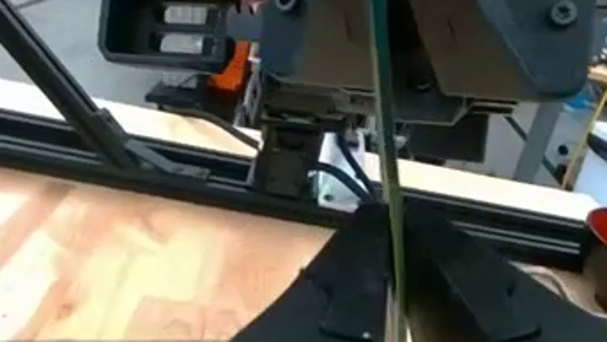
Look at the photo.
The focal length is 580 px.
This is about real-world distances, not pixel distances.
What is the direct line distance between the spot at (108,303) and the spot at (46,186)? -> 6 in
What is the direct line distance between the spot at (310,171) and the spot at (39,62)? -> 9 in
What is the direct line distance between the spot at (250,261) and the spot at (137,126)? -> 9 in
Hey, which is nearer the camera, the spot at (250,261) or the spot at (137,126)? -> the spot at (250,261)
